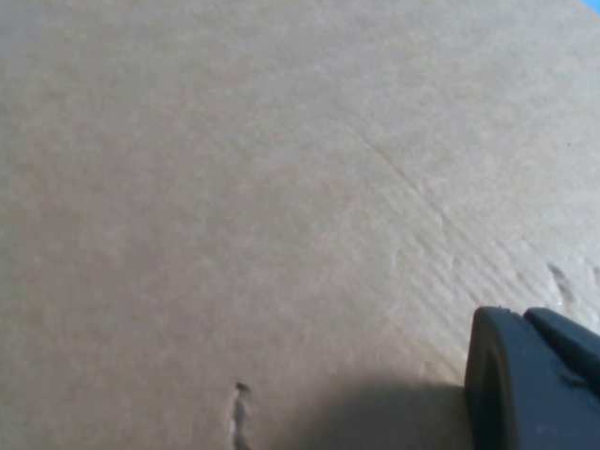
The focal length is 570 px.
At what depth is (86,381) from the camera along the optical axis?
0.360ft

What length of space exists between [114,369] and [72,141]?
60mm

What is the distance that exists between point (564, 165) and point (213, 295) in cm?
13.1

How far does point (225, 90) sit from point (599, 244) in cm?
12.1

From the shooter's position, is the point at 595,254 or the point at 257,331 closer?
the point at 257,331

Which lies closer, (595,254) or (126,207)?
(126,207)

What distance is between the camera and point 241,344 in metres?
0.123

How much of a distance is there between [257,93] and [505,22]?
12.8 cm

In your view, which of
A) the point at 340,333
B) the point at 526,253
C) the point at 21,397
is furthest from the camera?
the point at 526,253

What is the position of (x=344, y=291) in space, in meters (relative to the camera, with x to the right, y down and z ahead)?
(0.011, 0.016, 0.139)

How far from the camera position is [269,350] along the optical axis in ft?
0.407

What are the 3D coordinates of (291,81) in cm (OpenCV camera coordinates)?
(-0.3, -4.5, 18.0)

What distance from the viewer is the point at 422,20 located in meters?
0.223

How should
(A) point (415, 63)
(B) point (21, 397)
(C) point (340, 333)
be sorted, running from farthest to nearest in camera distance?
(A) point (415, 63)
(C) point (340, 333)
(B) point (21, 397)

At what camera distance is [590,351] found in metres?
0.096

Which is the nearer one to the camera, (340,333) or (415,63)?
(340,333)

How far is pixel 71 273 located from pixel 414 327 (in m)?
0.079

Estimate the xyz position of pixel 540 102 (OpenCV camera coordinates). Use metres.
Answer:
(0.088, -0.045, 0.213)

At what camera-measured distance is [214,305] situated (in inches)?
4.98

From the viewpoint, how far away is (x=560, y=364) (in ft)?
0.305

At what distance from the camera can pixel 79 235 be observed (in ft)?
0.418

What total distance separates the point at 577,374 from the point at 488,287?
0.063m

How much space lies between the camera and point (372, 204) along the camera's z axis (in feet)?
0.520
